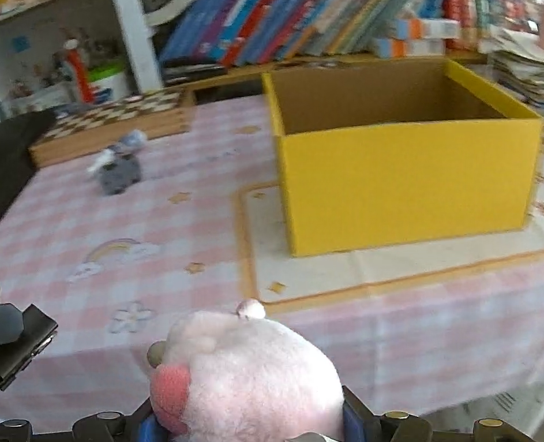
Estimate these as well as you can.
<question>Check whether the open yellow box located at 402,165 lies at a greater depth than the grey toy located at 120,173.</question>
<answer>No.</answer>
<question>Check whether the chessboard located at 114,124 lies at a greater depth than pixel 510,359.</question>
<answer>Yes.</answer>
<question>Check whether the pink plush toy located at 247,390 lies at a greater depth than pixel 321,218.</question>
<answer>No.</answer>
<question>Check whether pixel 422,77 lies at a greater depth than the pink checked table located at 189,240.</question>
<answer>Yes.</answer>
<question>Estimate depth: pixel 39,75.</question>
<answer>0.913 m.</answer>
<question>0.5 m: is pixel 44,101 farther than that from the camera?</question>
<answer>Yes.</answer>
